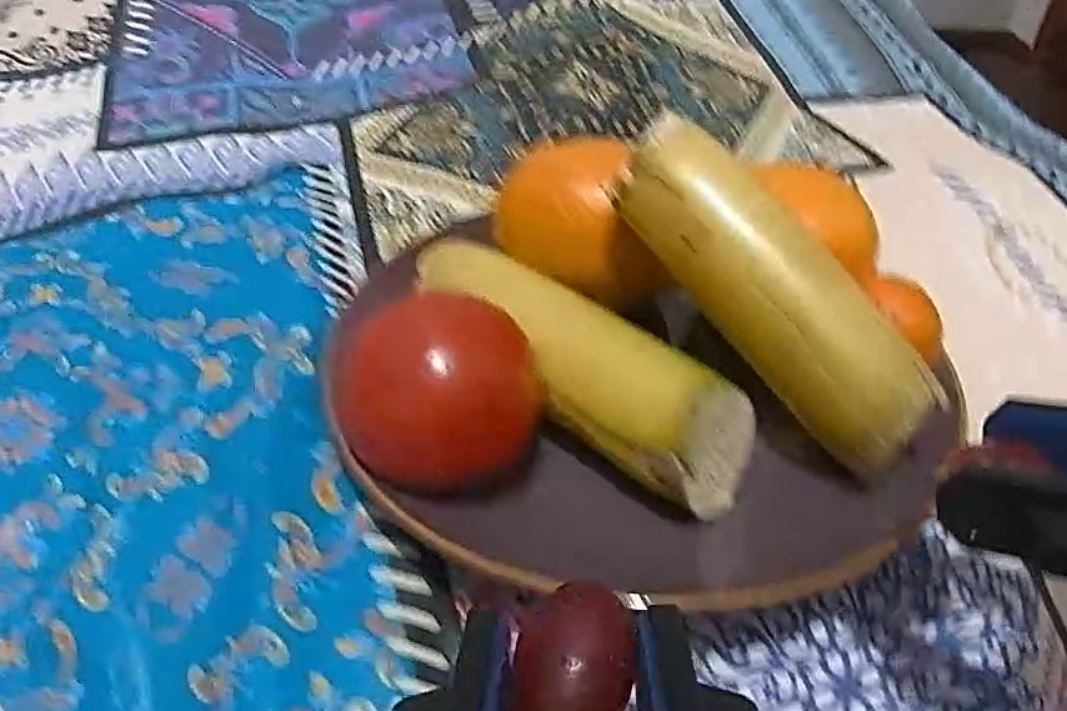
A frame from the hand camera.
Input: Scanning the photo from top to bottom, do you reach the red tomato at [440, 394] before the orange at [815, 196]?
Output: no
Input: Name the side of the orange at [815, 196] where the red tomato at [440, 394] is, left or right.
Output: left
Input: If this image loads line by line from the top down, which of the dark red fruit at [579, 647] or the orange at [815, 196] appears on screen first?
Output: the orange
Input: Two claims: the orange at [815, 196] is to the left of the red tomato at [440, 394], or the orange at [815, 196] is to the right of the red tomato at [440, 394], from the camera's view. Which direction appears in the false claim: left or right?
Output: left
